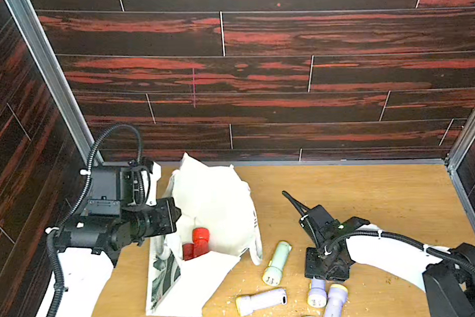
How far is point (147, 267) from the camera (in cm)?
91.8
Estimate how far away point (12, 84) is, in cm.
85.3
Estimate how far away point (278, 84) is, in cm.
101.2
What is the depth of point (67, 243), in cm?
50.0
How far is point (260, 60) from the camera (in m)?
0.953
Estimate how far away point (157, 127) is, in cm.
111.9
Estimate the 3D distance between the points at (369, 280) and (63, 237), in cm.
73.6
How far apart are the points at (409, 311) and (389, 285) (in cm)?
7.7
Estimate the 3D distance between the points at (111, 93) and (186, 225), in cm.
42.9
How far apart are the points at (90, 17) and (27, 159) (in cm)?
37.1
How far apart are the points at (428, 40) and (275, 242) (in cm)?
63.9
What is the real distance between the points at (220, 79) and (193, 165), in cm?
27.9
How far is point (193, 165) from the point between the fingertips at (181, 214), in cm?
12.8
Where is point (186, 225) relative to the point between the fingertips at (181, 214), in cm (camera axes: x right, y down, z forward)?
-3.4, 3.9, 23.8
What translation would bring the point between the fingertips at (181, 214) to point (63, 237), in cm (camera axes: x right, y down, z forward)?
-10.6, 1.9, -26.5
